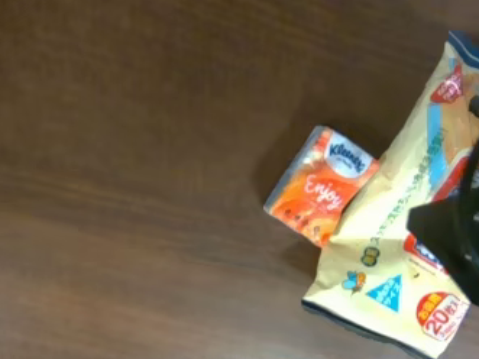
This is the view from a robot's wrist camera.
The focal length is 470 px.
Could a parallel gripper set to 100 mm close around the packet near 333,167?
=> yes
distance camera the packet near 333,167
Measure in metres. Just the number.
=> 0.337
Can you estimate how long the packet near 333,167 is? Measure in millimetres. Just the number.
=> 74
